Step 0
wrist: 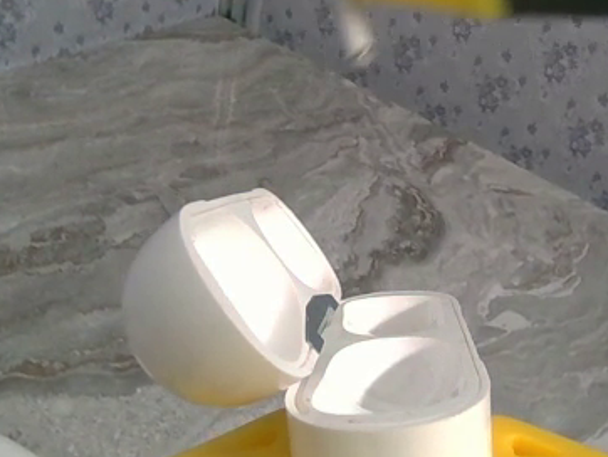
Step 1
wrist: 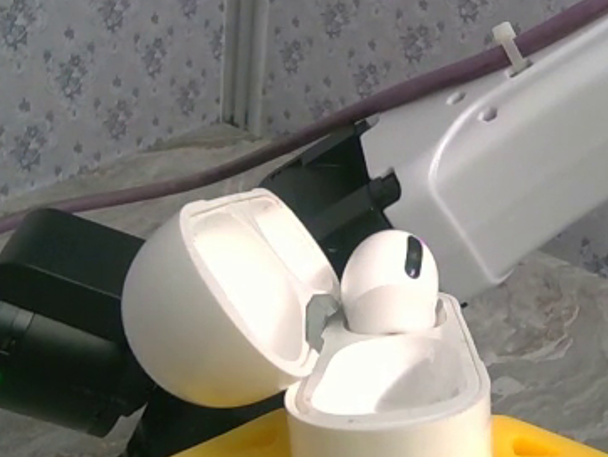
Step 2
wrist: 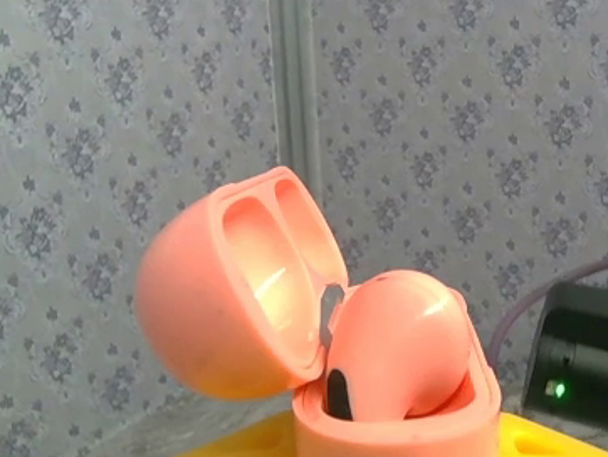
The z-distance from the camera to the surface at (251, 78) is 854 mm.
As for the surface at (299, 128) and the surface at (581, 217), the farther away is the surface at (299, 128).
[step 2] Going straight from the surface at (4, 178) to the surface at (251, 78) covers 339 mm.
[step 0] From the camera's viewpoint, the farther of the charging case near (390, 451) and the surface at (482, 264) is the surface at (482, 264).
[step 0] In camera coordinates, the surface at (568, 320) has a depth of 498 mm.
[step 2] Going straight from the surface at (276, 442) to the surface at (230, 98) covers 779 mm.
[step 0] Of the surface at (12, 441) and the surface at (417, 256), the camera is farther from the surface at (417, 256).
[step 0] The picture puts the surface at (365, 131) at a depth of 673 mm.
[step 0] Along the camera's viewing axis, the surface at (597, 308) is 515 mm out.
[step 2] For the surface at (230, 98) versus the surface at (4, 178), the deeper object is the surface at (230, 98).
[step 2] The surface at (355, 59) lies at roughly 842 mm from the camera.
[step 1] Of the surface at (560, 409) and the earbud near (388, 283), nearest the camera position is the earbud near (388, 283).
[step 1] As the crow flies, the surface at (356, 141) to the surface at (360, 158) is 8 mm.
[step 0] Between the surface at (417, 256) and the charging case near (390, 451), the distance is 478 mm.
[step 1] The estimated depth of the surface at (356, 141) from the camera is 235 mm.
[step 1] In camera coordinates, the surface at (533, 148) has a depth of 194 mm.
